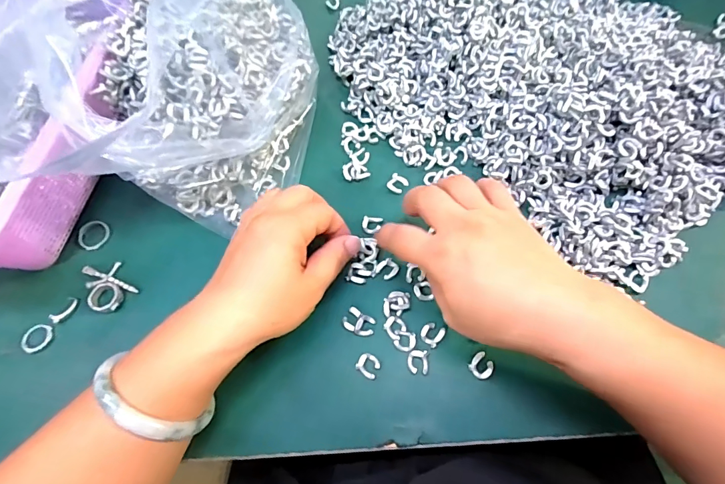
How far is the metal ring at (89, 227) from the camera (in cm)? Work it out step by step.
Edges: (77, 235), (110, 235)
Physical span ≈ 2.7 cm
Span in pixels = 110 - 77 = 33 px
Focal length ≈ 390 px
Distance from the camera = focal length × physical span / span in pixels = 390 × 2.7 / 33 = 31.9 cm
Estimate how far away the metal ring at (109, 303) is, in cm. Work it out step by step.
Edges: (86, 297), (124, 297)
Physical span ≈ 2.8 cm
Span in pixels = 124 - 86 = 38 px
Distance from the camera = focal length × physical span / span in pixels = 390 × 2.8 / 38 = 28.7 cm
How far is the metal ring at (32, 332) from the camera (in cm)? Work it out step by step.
Edges: (21, 338), (53, 338)
Physical span ≈ 2.3 cm
Span in pixels = 53 - 21 = 32 px
Distance from the camera = focal length × physical span / span in pixels = 390 × 2.3 / 32 = 28.0 cm
